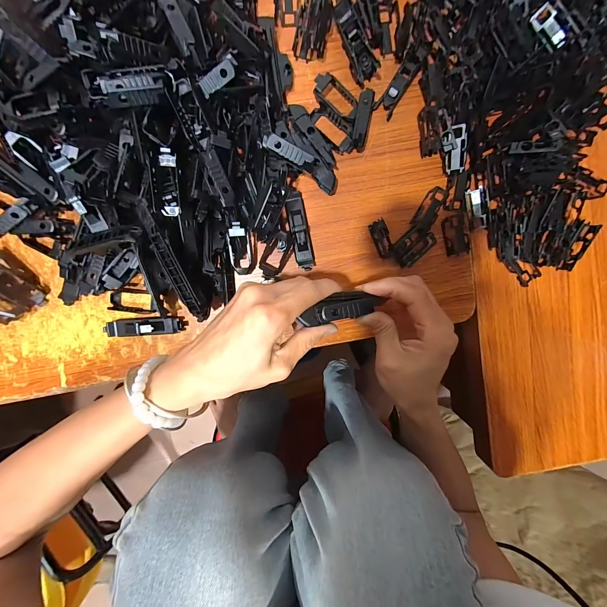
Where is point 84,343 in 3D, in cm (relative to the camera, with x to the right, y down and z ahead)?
(-23.7, 4.3, 28.2)

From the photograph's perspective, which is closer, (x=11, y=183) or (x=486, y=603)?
(x=486, y=603)

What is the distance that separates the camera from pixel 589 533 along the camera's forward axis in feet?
1.455

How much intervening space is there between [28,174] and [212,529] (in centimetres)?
33.5

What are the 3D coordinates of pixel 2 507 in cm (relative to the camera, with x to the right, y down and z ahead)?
(-19.7, 13.3, 17.0)

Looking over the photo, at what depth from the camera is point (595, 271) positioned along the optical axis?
284mm

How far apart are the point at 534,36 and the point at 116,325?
477 mm

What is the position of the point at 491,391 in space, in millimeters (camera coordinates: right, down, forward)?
(214, 101, 298)

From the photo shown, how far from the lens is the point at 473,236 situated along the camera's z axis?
0.276m

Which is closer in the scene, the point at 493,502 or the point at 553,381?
the point at 553,381

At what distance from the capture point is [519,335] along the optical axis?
0.291 meters

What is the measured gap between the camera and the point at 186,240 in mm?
236

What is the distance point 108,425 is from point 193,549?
98 millimetres

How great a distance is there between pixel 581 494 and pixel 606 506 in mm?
34

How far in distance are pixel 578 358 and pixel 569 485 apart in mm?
444

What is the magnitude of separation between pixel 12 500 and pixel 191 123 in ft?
0.991

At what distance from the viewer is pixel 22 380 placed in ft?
0.935

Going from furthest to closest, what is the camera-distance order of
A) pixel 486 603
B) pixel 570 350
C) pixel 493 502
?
pixel 493 502 → pixel 570 350 → pixel 486 603

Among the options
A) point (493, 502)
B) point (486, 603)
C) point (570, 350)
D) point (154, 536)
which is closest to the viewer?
point (154, 536)

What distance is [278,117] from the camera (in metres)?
0.241

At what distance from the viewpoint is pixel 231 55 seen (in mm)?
202

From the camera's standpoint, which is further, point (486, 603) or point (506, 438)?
point (506, 438)

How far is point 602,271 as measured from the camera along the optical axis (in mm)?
283
